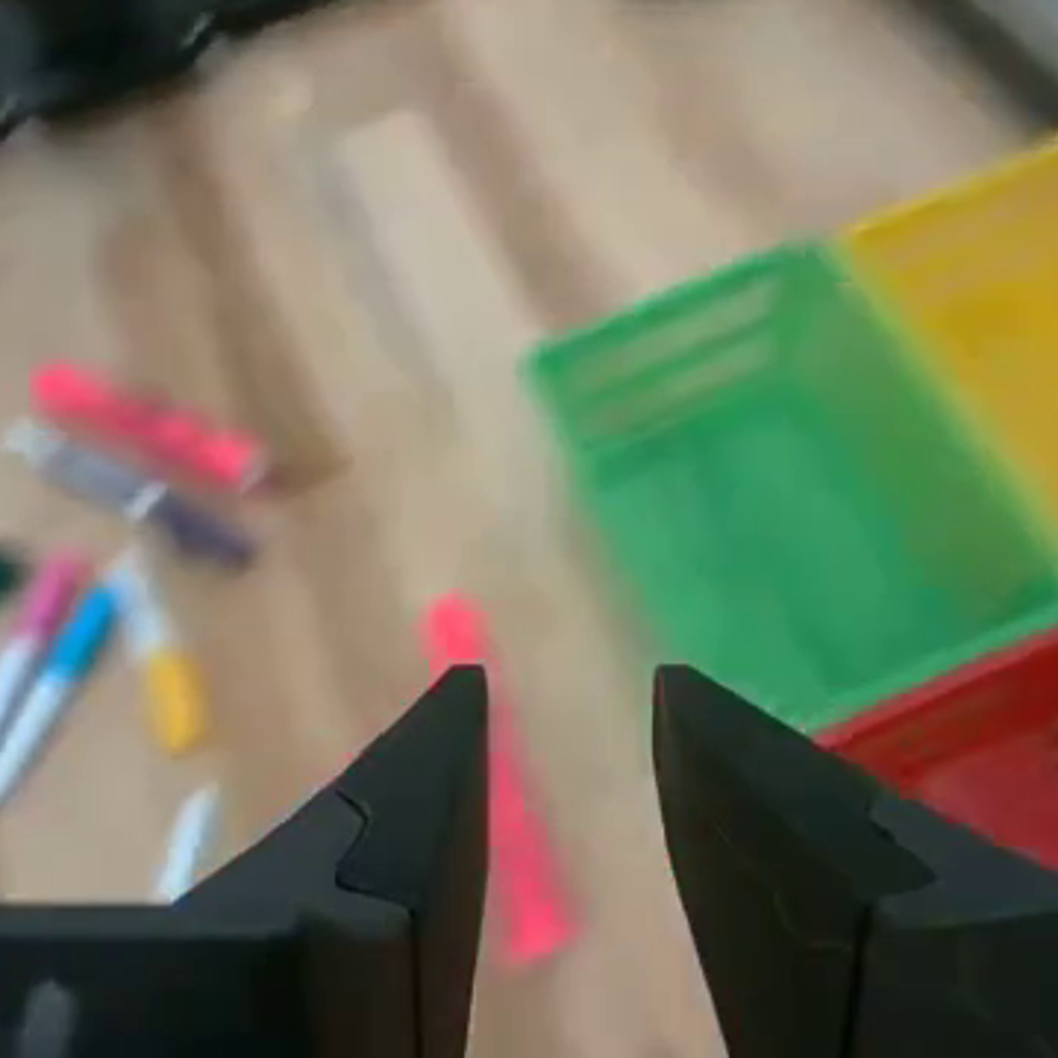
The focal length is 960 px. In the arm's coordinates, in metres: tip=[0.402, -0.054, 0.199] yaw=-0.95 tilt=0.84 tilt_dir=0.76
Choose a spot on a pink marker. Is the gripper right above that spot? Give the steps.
Pink marker: pixel (154, 427)
Where the gripper would land: (622, 896)
Offset right in the picture ≈ -0.181 m
Offset up in the picture ≈ 0.186 m
Picture right, in the arm's axes = (cos(yaw), sin(yaw)) = (cos(-0.95), sin(-0.95)) = (0.582, -0.813)
Picture up, in the arm's axes = (-sin(yaw), cos(yaw)) = (0.813, 0.582)
Move = offset right · picture right + offset up · picture up = -0.181 · (0.582, -0.813) + 0.186 · (0.813, 0.582) = (0.046, 0.255) m
Target = tip + move = (0.402, -0.054) + (0.046, 0.255) = (0.448, 0.201) m
Distance to move = √(0.046² + 0.255²) = 0.259 m
Lined up (within 0.02 m)? 0.259 ≥ 0.02, so no
